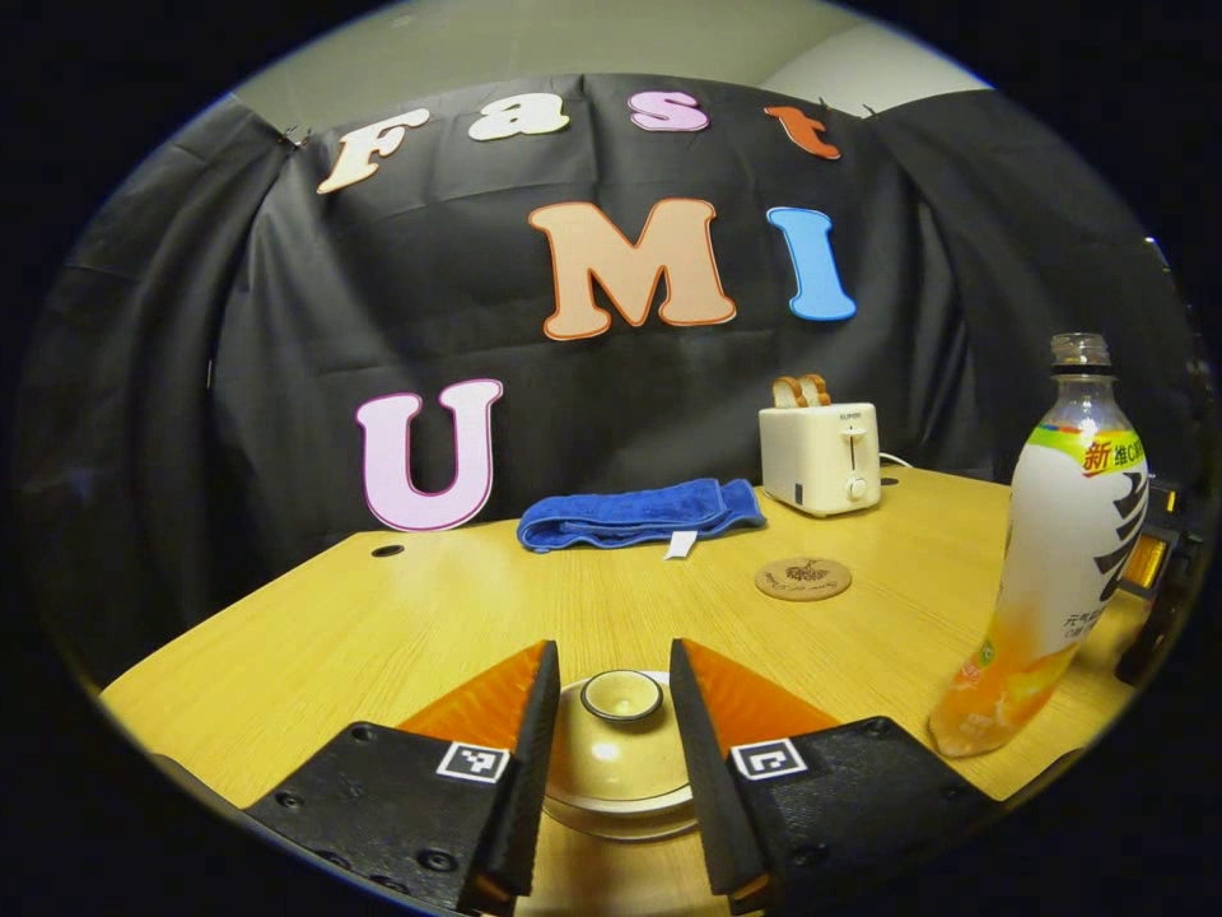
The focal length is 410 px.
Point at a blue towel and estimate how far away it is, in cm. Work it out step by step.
Pixel: (609, 520)
Opposite edges: (519, 531), (756, 502)
Span in the image = √((756 - 519)² + (531 - 502)²) = 239 px
True span ≈ 34.8 cm
Depth = focal length · true span / span in the image = 410 · 34.8 / 239 = 59.7 cm
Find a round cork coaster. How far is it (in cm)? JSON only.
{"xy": [801, 577], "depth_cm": 32.9}
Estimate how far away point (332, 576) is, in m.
0.444
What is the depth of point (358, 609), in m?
0.340
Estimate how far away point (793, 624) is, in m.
0.257
